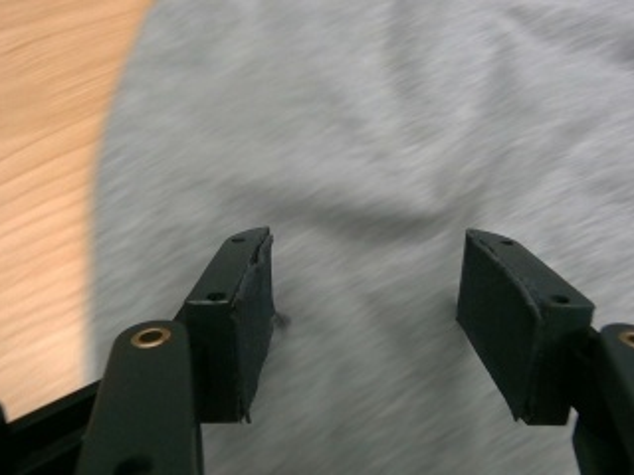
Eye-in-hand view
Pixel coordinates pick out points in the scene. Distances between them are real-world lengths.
**Question:** Now find how far the spot at pixel <426, 105> is from the spot at pixel <345, 450>.
**Answer:** I get 120 millimetres.

**Question:** which one closer to camera, the spot at pixel <563, 430> or the spot at pixel <426, 105>?
**Answer:** The spot at pixel <563, 430> is nearer the lens.

**Question:** depth from camera for the spot at pixel <123, 117>
**Answer:** Approximately 155 millimetres.

